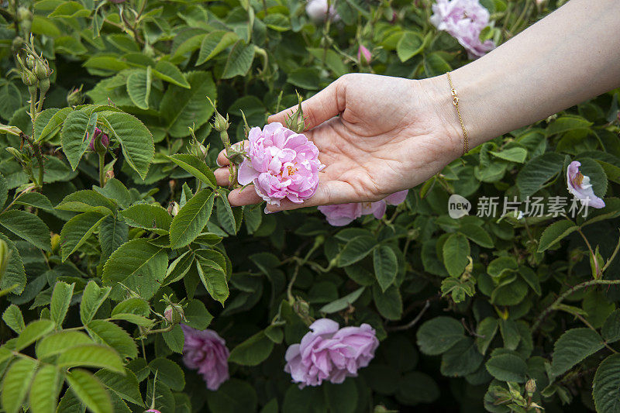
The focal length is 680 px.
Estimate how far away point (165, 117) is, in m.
0.481
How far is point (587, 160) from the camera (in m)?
0.454
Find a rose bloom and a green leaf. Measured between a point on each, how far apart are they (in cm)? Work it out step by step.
Rose bloom: pixel (330, 353), depth ≈ 47.5 cm
Green leaf: pixel (132, 139), depth ≈ 39.6 cm
Offset across the image ≈ 18.5 cm
Depth offset = 47.5 − 39.6 = 7.9 cm
Total distance = √(offset across the image² + depth offset²) = √(18.5² + 7.9²) = 20.1 cm
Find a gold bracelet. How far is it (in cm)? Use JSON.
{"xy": [460, 118], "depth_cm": 46.3}
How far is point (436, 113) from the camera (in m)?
0.466
